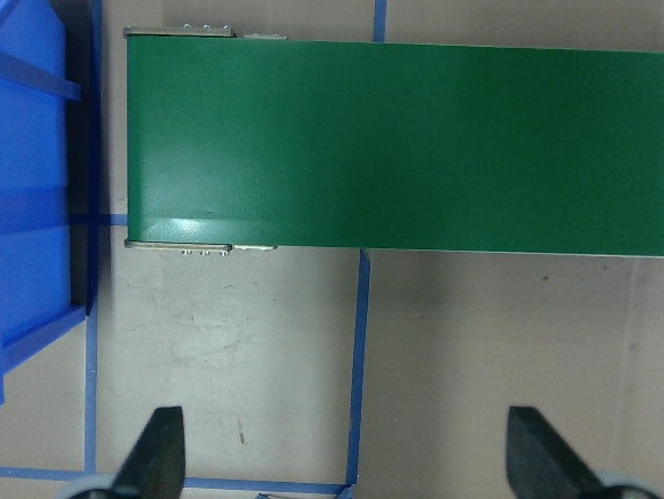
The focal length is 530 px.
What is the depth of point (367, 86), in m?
0.39
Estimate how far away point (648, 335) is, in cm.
47.4
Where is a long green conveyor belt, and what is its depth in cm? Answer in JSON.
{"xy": [266, 141], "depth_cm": 39.1}
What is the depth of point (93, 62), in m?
0.45
